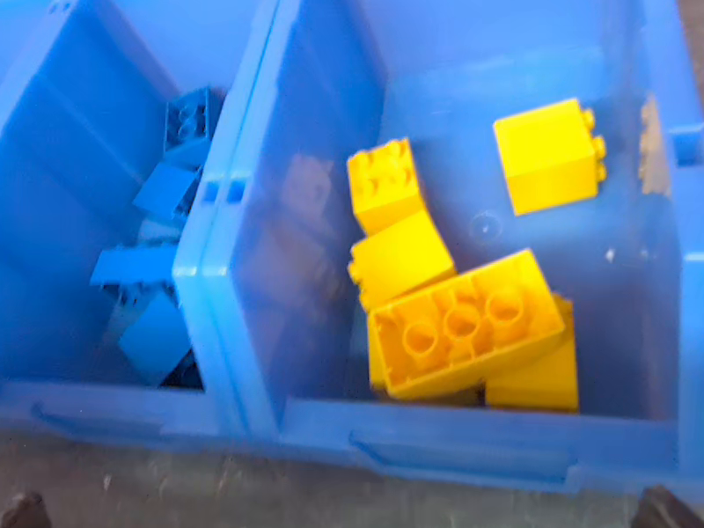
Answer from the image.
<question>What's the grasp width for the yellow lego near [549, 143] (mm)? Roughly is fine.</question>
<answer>44 millimetres</answer>
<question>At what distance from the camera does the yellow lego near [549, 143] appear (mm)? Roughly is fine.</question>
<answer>268 millimetres</answer>
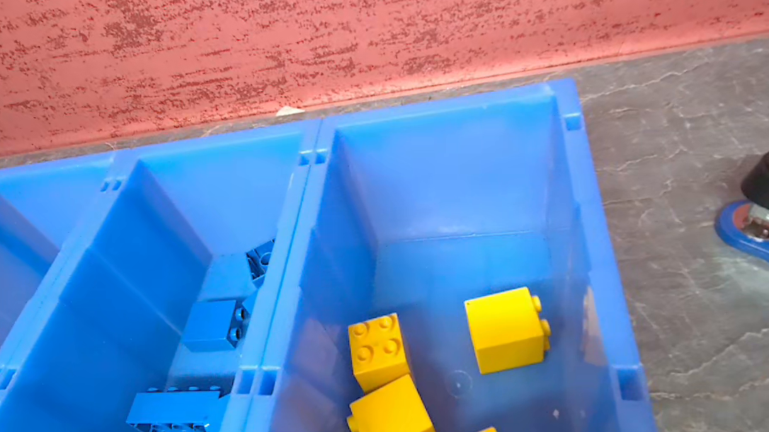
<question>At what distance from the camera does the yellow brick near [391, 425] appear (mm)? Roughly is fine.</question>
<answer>261 millimetres</answer>
